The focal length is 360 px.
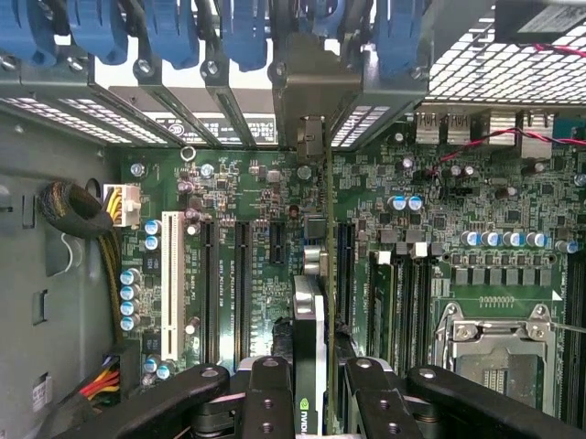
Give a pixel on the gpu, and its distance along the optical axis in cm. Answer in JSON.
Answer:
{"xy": [309, 366], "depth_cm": 13.8}

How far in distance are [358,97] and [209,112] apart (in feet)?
0.20

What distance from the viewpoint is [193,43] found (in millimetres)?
99

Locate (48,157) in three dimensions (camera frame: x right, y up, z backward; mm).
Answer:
(-110, 30, -161)

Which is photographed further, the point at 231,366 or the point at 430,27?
the point at 231,366

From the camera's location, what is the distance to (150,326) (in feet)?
0.71

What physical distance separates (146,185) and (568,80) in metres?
0.22

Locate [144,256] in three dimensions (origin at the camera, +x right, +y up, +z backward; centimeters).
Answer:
(-8.8, -1.9, -21.3)

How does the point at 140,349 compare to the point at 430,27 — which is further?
the point at 140,349

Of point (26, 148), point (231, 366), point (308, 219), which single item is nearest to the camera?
point (26, 148)

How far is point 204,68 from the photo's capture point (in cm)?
10.7

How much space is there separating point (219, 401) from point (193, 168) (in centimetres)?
15.4

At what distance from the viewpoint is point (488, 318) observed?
0.22 metres

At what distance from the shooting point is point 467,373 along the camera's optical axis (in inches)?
8.67

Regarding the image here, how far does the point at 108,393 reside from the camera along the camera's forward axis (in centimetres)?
19.1

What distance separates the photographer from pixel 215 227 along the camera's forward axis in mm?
215

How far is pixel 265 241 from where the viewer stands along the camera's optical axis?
0.22 metres

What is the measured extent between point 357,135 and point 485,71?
0.06 m
